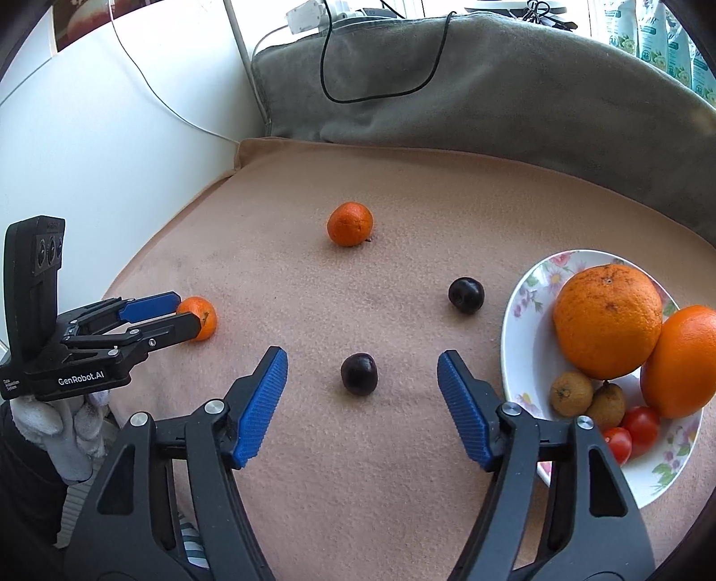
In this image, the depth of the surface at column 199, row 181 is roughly 389 millimeters.
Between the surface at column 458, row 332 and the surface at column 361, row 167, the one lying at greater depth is the surface at column 361, row 167.
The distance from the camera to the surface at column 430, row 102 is 259 millimeters.
